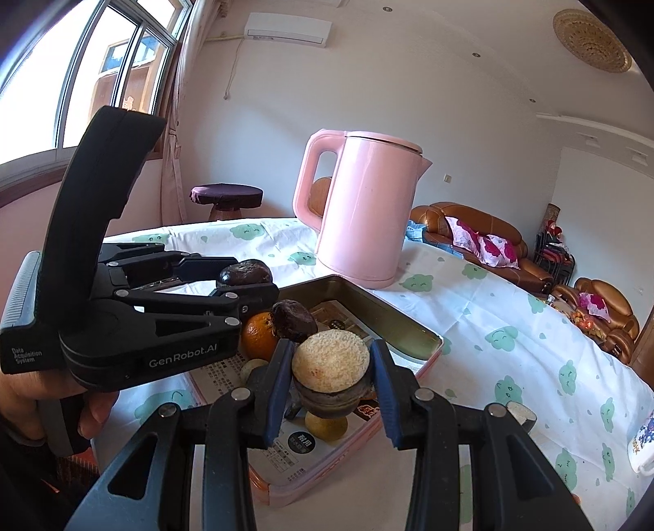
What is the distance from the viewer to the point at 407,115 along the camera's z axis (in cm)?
214.6

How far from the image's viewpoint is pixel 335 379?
10.0 centimetres

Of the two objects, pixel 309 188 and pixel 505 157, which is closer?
pixel 309 188

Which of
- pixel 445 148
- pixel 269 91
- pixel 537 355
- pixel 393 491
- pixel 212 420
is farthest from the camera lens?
pixel 445 148

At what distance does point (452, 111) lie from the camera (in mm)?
2162

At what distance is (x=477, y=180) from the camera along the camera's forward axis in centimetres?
260.8

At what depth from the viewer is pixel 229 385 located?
0.581ft

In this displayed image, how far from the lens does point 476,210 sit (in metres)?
2.592

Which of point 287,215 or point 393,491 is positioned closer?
point 393,491

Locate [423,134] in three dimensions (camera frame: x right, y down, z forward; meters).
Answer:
(1.017, -1.607, 2.265)

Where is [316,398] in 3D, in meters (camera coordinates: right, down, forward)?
(-0.006, 0.051, 0.101)

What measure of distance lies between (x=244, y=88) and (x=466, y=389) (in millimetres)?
2632

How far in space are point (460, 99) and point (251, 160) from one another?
249.0cm

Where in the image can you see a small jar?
[521, 415]

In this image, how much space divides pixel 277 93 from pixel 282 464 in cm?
258.6

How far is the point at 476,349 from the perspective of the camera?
28.7 centimetres

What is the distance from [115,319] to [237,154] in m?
2.450

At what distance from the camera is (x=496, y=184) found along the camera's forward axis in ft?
8.751
